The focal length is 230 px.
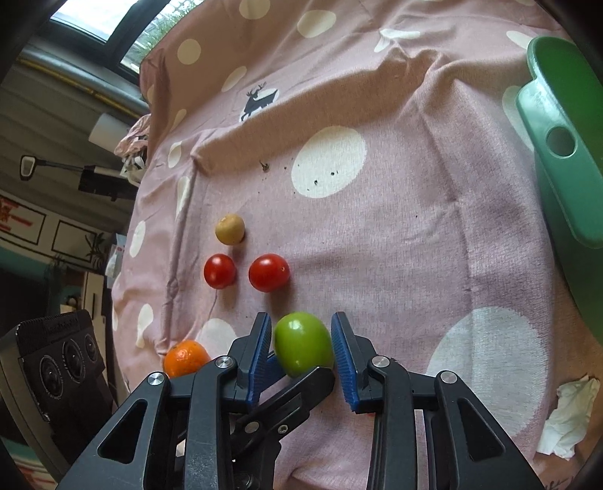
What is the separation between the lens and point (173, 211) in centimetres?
29.5

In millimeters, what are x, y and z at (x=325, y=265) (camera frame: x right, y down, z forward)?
(16, 4, 155)

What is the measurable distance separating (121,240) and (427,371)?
115.5cm

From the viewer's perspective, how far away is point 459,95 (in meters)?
0.095

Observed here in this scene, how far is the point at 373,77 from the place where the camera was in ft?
0.456

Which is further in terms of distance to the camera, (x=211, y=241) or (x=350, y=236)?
(x=211, y=241)

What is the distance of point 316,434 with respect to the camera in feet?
0.377

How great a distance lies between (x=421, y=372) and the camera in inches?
4.00

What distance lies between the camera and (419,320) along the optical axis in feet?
0.365

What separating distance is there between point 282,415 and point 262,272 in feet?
0.300

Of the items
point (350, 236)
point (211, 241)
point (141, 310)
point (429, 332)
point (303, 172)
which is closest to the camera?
point (429, 332)

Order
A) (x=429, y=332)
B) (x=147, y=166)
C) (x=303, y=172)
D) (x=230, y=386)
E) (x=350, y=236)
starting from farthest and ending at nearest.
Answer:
(x=147, y=166) > (x=303, y=172) > (x=350, y=236) > (x=429, y=332) > (x=230, y=386)

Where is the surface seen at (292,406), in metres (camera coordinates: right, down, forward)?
(-0.004, 0.065, 0.089)

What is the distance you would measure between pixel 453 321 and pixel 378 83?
0.594 ft

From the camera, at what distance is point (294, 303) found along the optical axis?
0.524ft

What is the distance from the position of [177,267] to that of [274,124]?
172 millimetres

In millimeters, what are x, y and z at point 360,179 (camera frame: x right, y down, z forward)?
(43, -57, 156)

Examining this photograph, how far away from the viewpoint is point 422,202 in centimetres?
12.6

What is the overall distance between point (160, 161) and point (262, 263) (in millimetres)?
435

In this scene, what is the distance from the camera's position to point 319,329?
0.115 meters

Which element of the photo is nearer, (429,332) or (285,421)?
(285,421)

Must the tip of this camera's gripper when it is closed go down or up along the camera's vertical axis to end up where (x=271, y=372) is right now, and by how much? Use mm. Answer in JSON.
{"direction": "down", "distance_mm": 33}

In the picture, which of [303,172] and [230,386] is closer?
[230,386]

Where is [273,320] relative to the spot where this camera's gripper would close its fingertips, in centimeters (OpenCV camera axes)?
(-2.1, 0.9, 3.6)

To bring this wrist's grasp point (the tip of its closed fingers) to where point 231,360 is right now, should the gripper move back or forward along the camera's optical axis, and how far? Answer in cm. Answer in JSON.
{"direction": "back", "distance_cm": 5.2}

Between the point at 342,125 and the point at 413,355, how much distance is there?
18.4 centimetres

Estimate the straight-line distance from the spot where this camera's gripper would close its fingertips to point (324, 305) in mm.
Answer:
24
